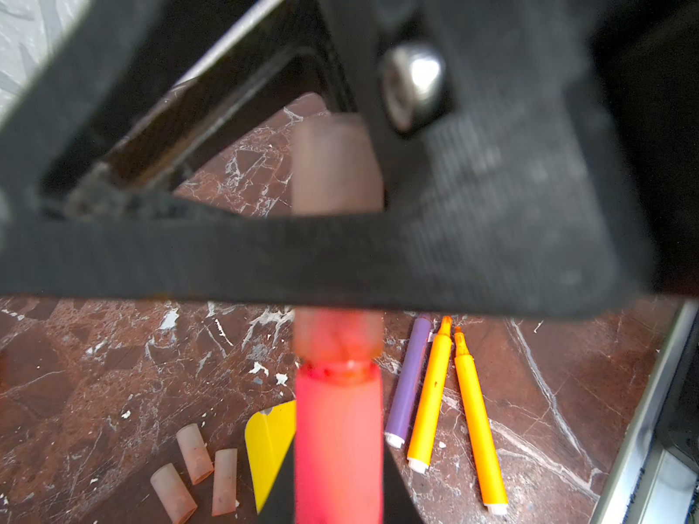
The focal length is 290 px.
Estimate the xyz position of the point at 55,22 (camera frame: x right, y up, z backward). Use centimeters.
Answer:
(-40.4, 30.7, -39.0)

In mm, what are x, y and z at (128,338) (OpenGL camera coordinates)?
(-209, -67, -271)

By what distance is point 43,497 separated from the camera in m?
0.21

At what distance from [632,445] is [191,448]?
1.101ft

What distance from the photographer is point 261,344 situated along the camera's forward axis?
0.885 ft

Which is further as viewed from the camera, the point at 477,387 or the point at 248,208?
the point at 248,208

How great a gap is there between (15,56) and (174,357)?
1.515ft

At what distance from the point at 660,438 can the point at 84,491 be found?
0.44 m

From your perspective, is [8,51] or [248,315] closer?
[248,315]

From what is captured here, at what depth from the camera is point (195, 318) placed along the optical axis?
28.3 centimetres

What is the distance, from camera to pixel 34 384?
0.25 m

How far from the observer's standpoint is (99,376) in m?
0.25

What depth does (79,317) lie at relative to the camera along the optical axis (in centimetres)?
28.2

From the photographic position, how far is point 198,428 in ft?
0.76

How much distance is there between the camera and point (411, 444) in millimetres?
222

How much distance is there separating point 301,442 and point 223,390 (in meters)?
0.23

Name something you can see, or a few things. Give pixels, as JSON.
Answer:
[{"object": "translucent pen cap", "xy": [335, 168]}, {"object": "red-pink pen", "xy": [338, 436]}]

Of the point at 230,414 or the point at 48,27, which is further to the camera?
the point at 48,27
